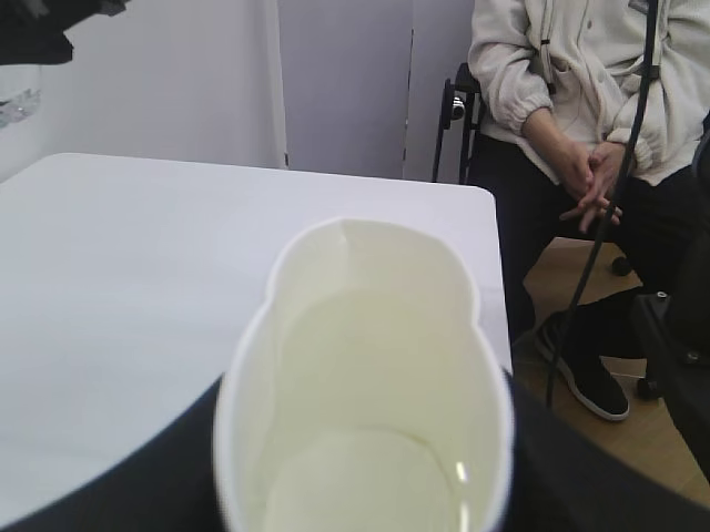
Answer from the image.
Query: Where along the depth axis is the seated person seen at (588, 133), counting from the camera, in millimeters? Just the number.
Result: 1133
Query: Of point (545, 26) and point (198, 347), which has the smaller depth?
Result: point (198, 347)
Query: How far is point (16, 339) from me, looking through this camera, in millimeters? Just the number.
Result: 430
